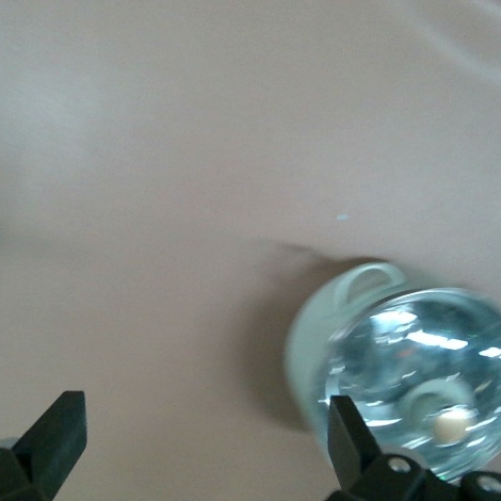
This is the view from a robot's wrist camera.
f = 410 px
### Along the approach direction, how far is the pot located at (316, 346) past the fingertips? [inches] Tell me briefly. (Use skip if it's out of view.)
The pot located at (316, 346) is 11.1 inches ahead.

